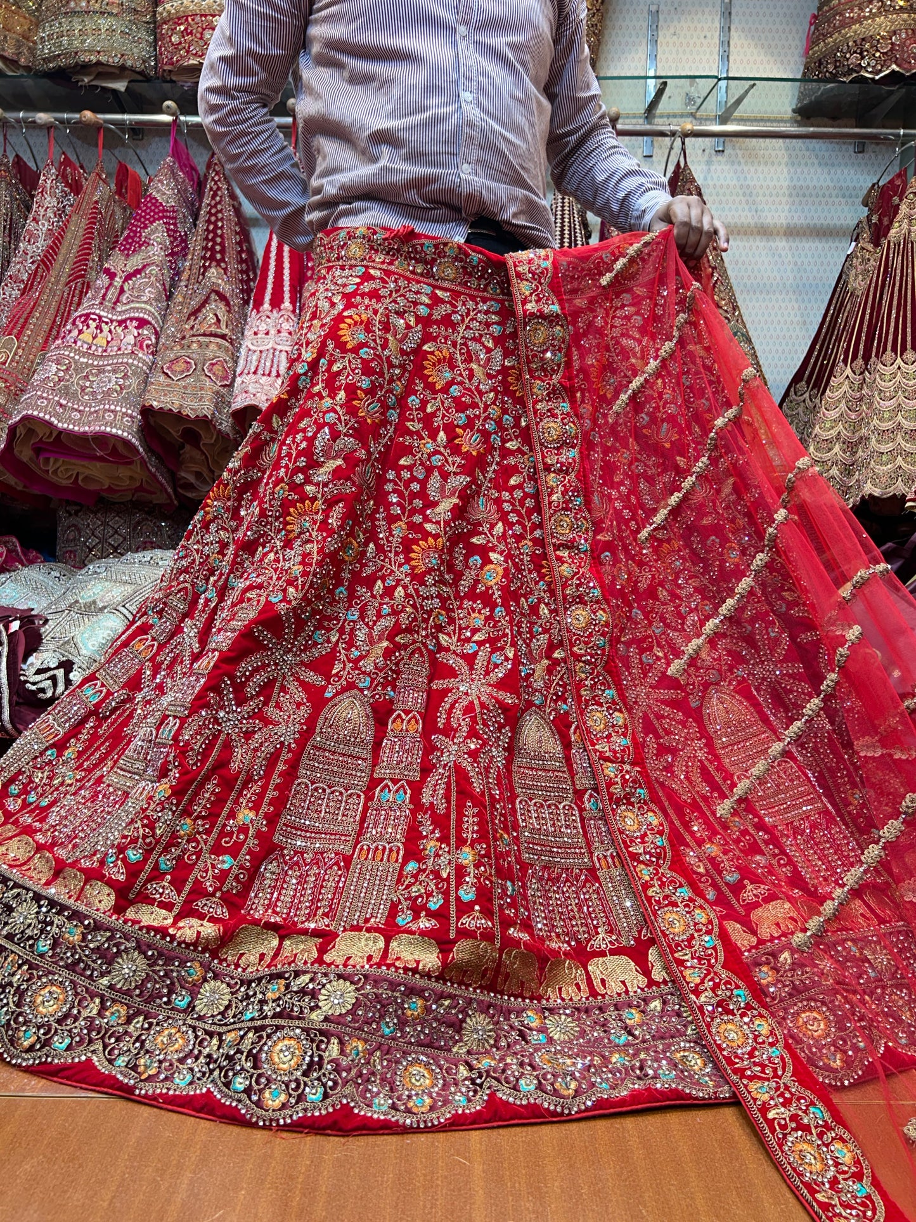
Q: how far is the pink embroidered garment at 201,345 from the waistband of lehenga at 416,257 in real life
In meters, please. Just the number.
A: 0.981
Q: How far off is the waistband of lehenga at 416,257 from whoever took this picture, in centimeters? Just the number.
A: 203.6
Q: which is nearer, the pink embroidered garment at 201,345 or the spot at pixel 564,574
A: spot at pixel 564,574
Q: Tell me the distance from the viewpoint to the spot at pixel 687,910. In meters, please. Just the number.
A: 1.772
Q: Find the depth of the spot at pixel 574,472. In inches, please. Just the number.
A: 81.5
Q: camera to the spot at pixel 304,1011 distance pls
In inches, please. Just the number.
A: 64.9
